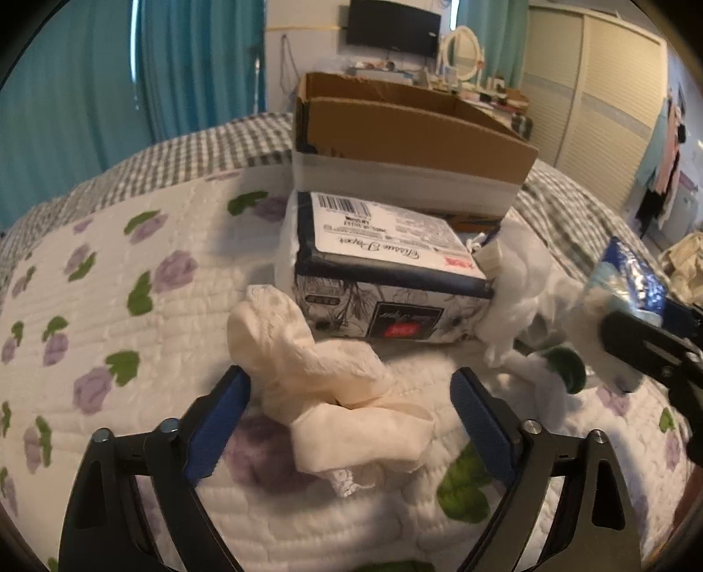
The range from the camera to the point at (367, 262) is 11.7 cm.
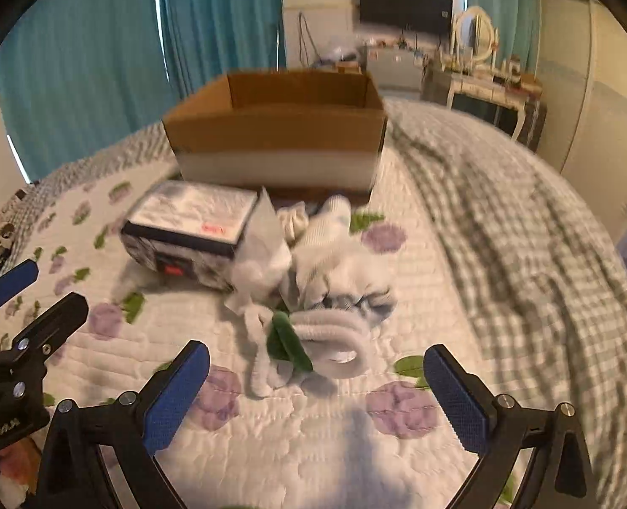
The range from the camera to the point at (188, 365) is 8.5 cm.
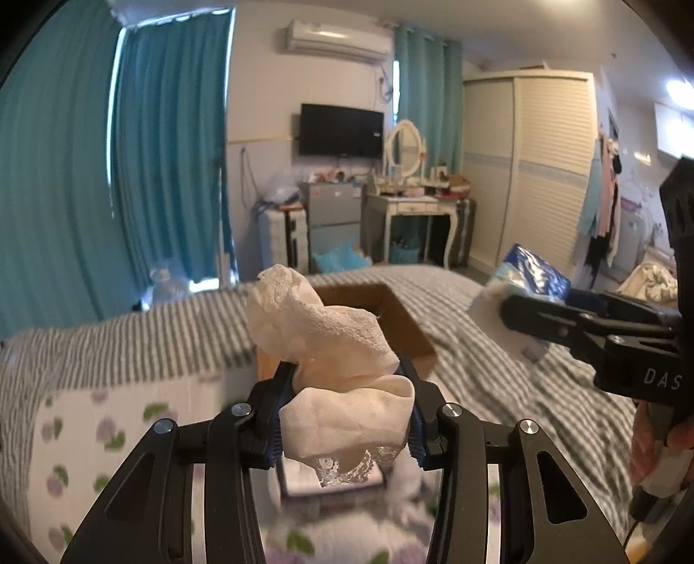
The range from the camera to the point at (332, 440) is 7.5 cm.
